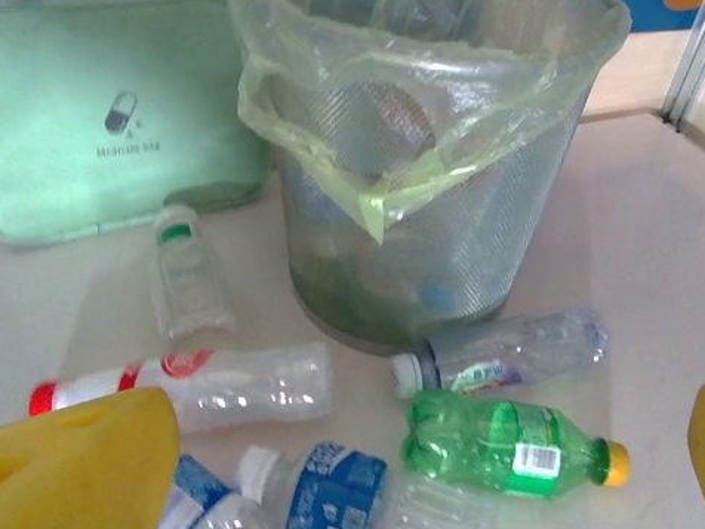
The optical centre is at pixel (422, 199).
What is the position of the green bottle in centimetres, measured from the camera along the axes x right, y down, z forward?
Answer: 5.3, 16.2, 38.2
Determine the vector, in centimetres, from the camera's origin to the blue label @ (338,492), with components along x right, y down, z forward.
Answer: -4.9, 17.0, 33.6
